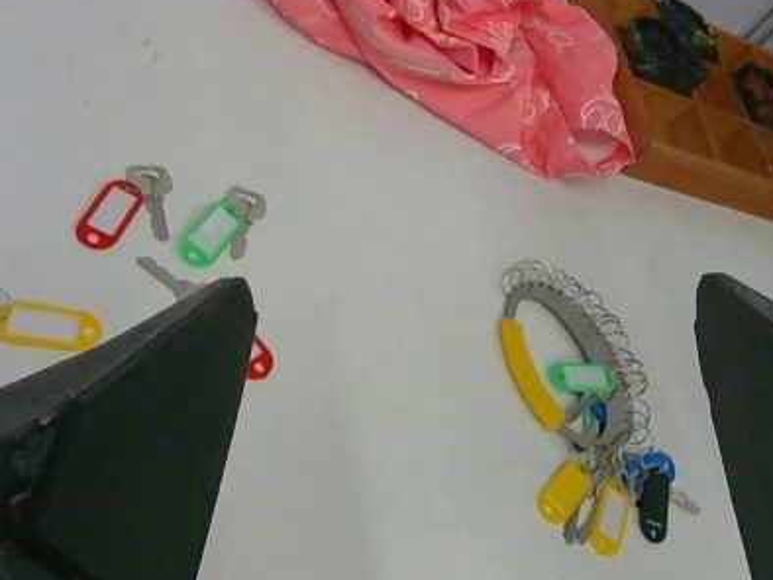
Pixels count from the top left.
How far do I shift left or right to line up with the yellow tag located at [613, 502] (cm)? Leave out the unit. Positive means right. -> 8.5
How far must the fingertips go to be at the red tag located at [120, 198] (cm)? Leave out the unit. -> 34.5
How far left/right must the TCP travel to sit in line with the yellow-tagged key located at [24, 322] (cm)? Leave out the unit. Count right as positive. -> -21.6
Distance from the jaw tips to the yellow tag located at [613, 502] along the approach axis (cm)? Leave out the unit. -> 7.6
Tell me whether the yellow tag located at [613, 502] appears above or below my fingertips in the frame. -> below
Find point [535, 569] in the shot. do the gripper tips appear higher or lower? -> higher
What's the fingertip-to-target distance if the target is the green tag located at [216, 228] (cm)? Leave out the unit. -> 33.5
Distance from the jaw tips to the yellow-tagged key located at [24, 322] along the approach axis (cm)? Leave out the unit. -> 10.5
